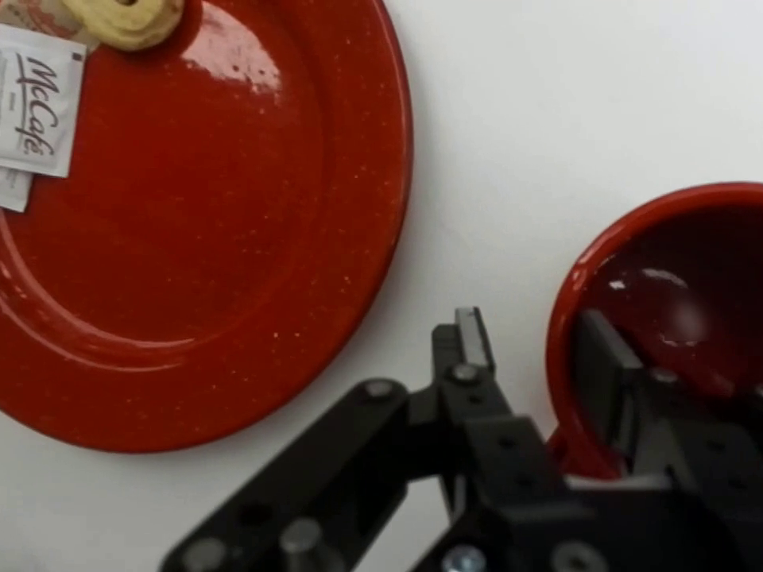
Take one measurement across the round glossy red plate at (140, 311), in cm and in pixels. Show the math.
True size ≈ 18.1 cm
Edge pixels: (160, 47), (160, 450)
Size in pixels = 450 - 47 = 403 px
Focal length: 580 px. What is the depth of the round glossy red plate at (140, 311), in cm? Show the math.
Distance from the camera = focal length * true size / size in pixels = 580 * 18.1 / 403 = 26.0 cm
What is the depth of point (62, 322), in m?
0.28
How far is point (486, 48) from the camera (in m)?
0.25
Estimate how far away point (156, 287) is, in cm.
26.8
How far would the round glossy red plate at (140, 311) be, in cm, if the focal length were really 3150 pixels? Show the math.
Distance from the camera = focal length * true size / size in pixels = 3150 * 18.1 / 403 = 141.5 cm
